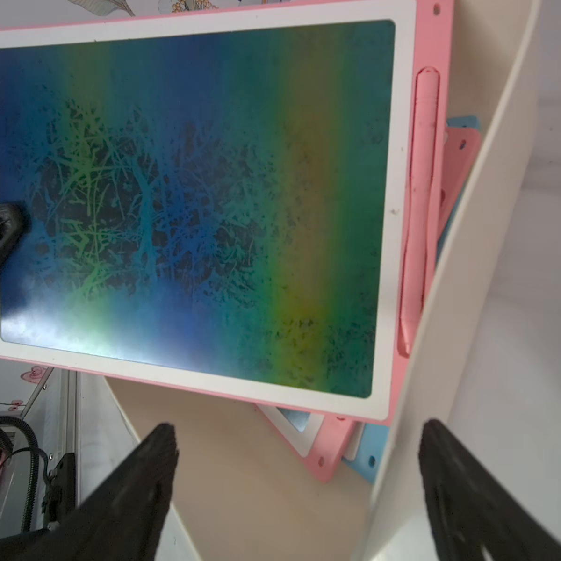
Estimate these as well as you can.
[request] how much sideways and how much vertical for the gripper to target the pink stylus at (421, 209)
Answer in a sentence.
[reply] The move is 5.3 centimeters to the right and 5.0 centimeters up.
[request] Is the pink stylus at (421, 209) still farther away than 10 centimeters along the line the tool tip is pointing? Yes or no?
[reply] No
